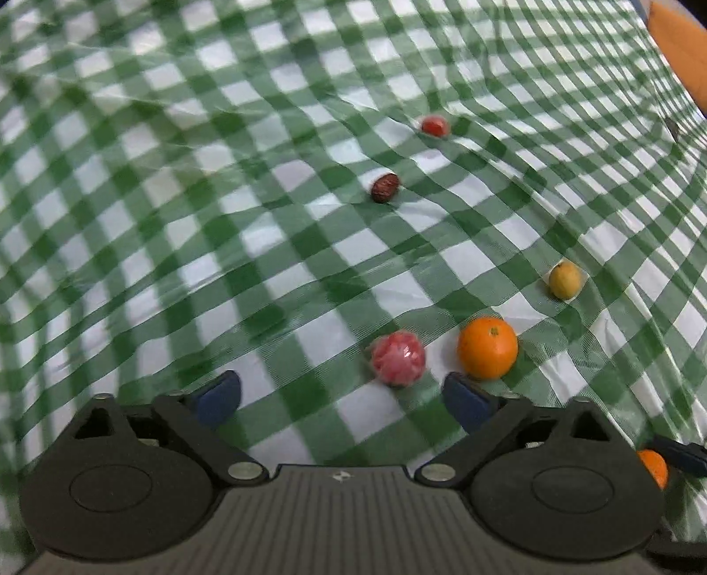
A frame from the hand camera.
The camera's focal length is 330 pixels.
Guess how far pixel (286,381) is from the lens. I need it in mm.
Estimated at 204 mm.

Would pixel (270,87) be farther from the viewpoint than pixel (131,335)? Write 1 for yes and 0 for no.
1

In this picture, how far from the camera is pixel (503,190) in mm?
It's 267 mm away.

